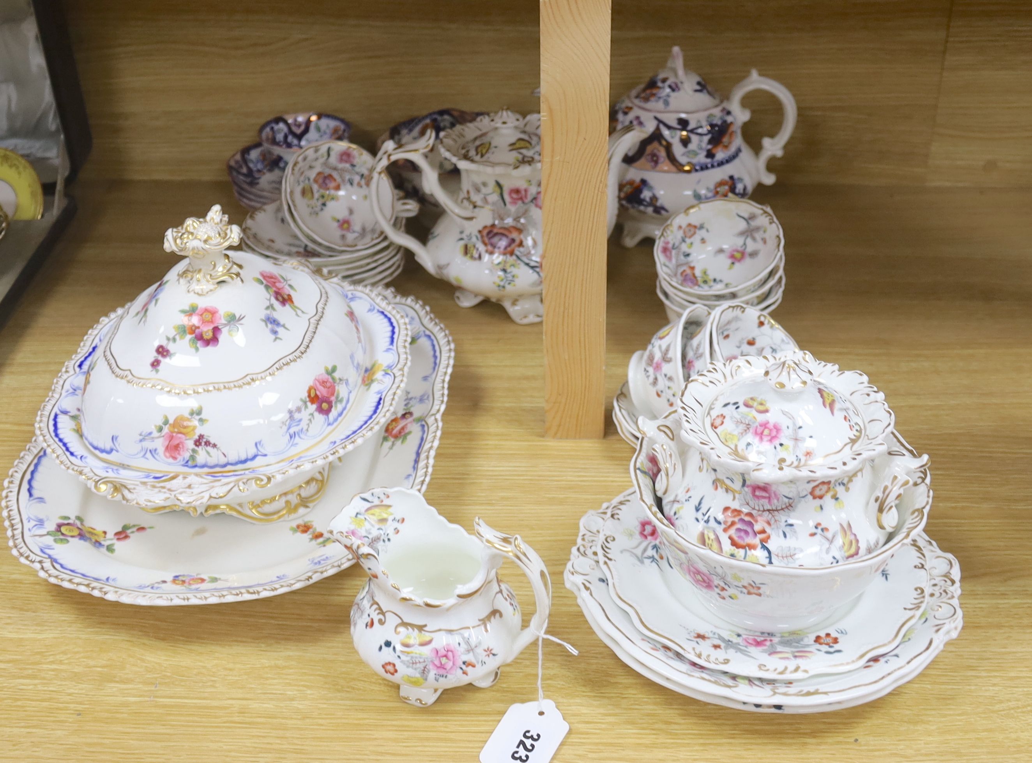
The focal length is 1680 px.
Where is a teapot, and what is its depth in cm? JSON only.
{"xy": [488, 207], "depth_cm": 129.4}
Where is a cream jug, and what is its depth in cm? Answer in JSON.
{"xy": [435, 595], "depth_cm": 98.3}
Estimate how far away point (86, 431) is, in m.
1.055
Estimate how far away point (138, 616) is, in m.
1.059
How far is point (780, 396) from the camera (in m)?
0.930
